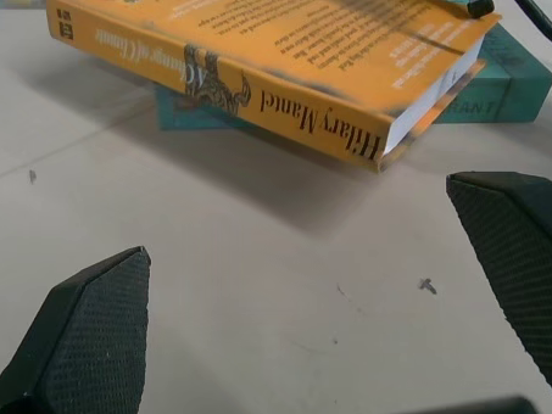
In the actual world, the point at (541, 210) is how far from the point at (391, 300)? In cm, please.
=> About 13.7 centimetres.
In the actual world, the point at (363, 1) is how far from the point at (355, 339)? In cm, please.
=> About 21.2 centimetres.
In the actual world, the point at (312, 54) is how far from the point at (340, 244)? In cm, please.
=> About 9.4 centimetres.
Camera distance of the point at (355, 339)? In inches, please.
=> About 7.4 inches.
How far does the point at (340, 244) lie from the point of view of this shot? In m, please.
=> About 0.223 metres.
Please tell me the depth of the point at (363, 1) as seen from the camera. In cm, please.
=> About 29.9 centimetres.
